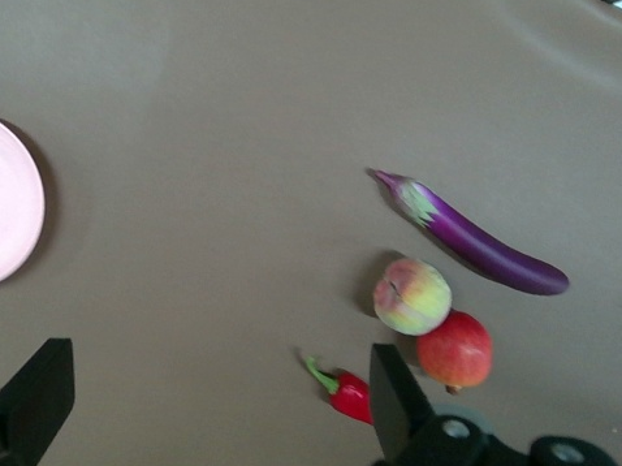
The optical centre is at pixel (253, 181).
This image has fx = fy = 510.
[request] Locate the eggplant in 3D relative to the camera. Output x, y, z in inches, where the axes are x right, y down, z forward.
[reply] (9.6, 2.9, 21.3)
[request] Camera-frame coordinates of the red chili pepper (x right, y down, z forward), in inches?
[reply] (4.0, 9.1, 21.9)
